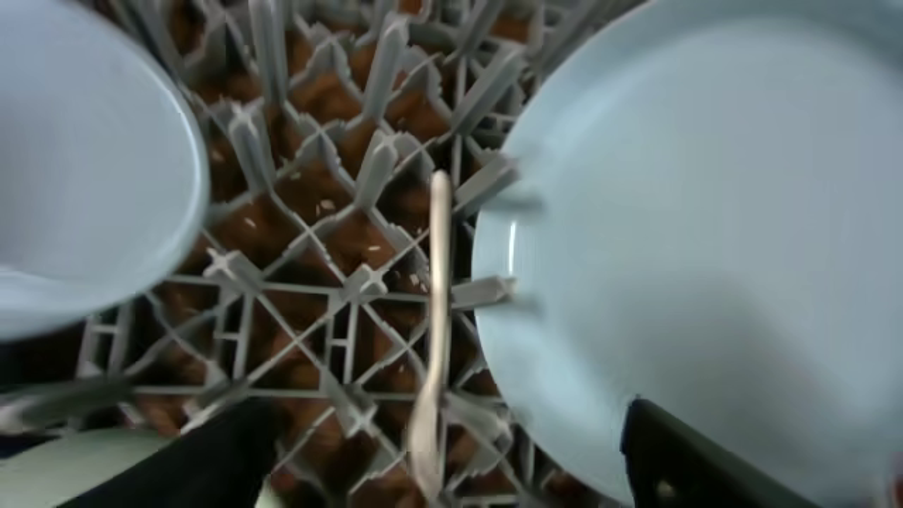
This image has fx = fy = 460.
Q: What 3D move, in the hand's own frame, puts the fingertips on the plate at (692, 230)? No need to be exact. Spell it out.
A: right nine centimetres / up one centimetre / forward nine centimetres
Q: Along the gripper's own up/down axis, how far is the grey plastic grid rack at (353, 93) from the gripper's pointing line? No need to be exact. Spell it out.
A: up five centimetres
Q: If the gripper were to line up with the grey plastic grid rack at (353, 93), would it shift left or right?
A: left
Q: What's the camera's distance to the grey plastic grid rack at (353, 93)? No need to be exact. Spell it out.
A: twenty-six centimetres
